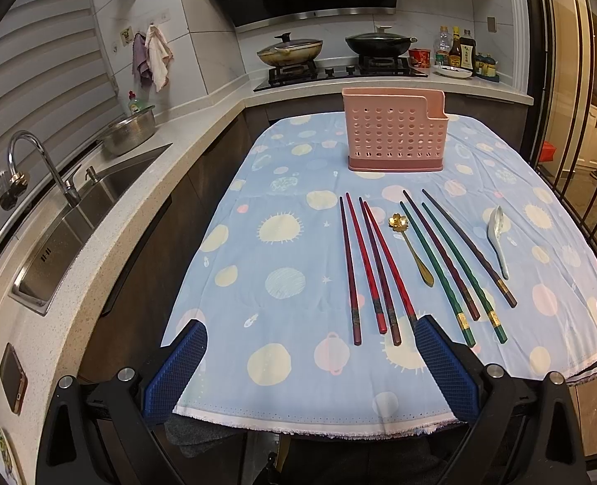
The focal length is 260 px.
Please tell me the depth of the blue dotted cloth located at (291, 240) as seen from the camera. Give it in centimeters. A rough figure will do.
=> The camera is 35 cm from the blue dotted cloth located at (291, 240).
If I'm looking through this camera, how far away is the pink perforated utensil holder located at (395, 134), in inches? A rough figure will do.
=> Close to 15 in.
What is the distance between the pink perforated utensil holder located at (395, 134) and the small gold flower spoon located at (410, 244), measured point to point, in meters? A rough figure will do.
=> Close to 0.20 m.
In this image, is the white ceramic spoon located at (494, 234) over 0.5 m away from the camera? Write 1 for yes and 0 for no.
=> 0
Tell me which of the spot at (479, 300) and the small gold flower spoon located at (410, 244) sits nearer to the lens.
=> The spot at (479, 300).
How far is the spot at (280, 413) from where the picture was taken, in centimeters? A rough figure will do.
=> Depth: 20 cm.
